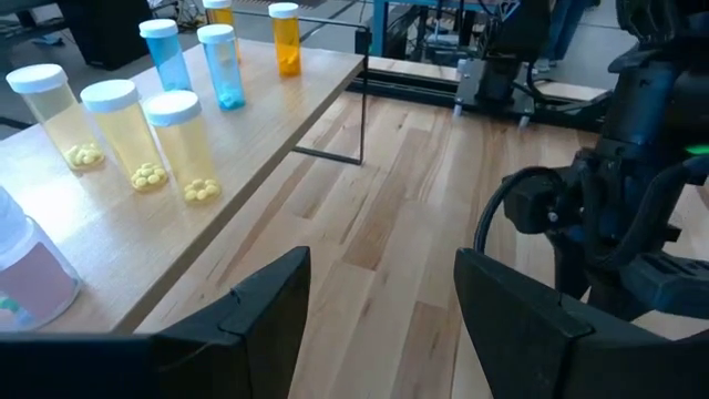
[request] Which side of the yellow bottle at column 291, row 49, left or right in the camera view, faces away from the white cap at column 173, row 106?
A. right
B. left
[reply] A.
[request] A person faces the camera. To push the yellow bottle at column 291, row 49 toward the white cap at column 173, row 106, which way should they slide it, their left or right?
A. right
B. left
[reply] A.
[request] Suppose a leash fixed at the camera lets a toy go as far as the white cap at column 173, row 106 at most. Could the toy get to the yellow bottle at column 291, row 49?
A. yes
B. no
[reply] B.
